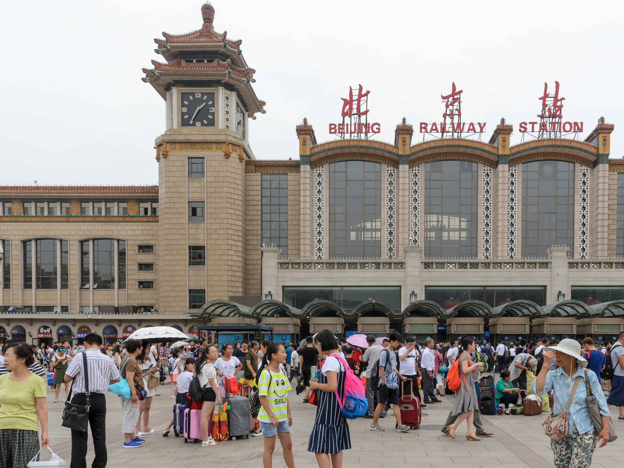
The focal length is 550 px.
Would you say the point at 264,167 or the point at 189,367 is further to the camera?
the point at 264,167

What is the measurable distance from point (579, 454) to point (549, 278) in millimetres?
38507

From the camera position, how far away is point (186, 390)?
11467 mm

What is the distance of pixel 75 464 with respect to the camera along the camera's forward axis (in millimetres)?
7361

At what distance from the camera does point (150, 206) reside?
1993 inches

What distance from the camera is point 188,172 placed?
4553cm

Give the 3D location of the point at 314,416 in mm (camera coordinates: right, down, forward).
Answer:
(66, 4742, 14338)

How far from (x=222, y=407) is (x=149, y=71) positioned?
40.6m

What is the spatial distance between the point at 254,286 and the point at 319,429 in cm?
4164

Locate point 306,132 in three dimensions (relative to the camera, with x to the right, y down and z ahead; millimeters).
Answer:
(-432, -8699, 47092)

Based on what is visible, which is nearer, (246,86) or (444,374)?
(444,374)

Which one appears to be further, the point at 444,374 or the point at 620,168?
the point at 620,168

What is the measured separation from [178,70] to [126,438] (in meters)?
39.1

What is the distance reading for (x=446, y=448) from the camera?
9876mm

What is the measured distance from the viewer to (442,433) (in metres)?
11.4

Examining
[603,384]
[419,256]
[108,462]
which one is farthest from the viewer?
[419,256]

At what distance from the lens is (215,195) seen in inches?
1779

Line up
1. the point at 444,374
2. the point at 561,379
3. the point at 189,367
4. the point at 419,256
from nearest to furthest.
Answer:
the point at 561,379
the point at 189,367
the point at 444,374
the point at 419,256

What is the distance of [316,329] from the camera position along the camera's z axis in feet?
116

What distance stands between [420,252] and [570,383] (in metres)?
36.5

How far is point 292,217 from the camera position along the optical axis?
48.3 meters

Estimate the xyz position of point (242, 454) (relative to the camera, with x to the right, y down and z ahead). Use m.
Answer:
(-1.22, 3.84, 9.60)

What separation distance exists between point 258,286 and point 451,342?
1807 centimetres
